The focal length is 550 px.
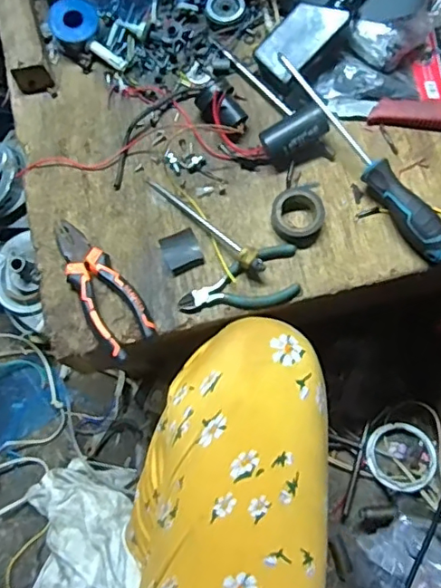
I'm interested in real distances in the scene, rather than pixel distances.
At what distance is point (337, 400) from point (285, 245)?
0.341 metres

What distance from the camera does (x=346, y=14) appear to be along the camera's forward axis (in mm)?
534

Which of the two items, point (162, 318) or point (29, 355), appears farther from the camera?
point (29, 355)

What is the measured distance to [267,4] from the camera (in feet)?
2.005

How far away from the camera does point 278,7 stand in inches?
23.90

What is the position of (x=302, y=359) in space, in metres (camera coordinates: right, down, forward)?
(0.073, 0.058, 0.492)

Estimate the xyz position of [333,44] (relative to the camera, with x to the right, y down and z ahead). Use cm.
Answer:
(11.6, -25.5, 55.6)

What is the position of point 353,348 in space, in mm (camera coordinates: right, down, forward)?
(187, 76, 777)

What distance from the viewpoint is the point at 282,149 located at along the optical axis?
21.18 inches

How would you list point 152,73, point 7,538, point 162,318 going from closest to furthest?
point 162,318 < point 152,73 < point 7,538

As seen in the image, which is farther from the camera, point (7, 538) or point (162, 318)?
point (7, 538)

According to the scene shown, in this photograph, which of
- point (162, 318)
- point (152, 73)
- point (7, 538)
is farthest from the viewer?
point (7, 538)

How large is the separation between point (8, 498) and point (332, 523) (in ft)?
1.479

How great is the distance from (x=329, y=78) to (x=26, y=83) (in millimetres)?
323

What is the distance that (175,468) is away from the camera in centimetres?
48.8

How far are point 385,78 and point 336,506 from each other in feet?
1.799

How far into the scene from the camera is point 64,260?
0.531 meters

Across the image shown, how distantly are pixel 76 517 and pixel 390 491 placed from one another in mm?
416

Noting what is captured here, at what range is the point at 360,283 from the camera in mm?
522

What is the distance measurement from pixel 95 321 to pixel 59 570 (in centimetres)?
36.7

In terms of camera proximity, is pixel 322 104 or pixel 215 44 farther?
pixel 215 44

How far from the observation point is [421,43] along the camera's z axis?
56.9cm

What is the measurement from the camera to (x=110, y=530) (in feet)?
2.159
